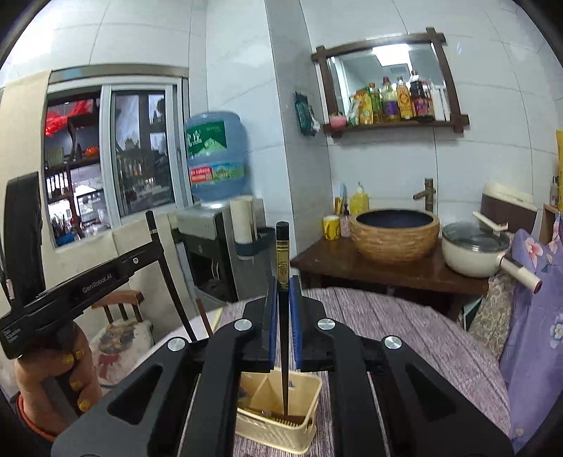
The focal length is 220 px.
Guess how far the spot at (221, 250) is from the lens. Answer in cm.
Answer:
I'd estimate 81.9 centimetres.
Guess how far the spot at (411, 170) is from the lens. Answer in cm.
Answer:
I'd estimate 89.6 centimetres.
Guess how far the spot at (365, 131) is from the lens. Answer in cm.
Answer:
I'd estimate 98.0 centimetres.
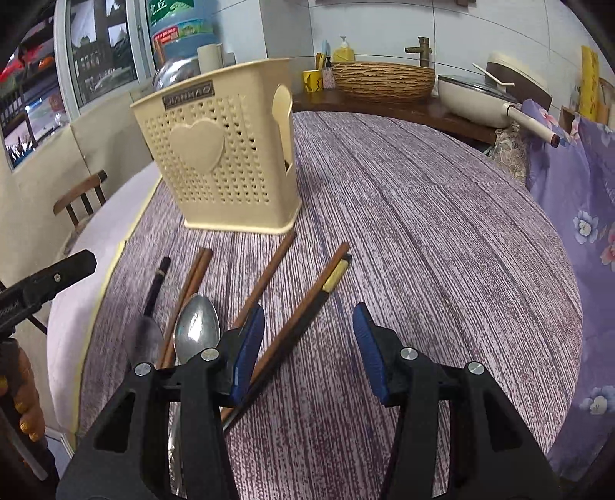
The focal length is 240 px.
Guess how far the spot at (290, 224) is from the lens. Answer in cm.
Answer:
I'd estimate 22.6 centimetres.
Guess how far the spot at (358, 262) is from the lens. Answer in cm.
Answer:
I'd estimate 19.1 centimetres.
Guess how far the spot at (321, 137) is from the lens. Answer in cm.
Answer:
I'd estimate 39.4 centimetres.
